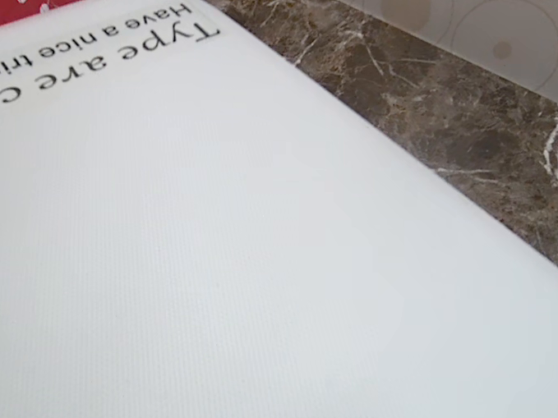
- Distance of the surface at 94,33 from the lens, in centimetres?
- Depth: 19.3 centimetres.
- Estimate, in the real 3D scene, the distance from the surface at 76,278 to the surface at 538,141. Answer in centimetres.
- Roughly 48.8 centimetres.
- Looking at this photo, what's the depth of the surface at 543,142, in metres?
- Somewhere near 0.535 metres.
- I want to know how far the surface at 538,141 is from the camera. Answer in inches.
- Estimated at 21.0 inches.
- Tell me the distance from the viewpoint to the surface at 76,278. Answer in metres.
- Somewhere near 0.126 metres.
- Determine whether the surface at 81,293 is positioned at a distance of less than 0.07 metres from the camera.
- No
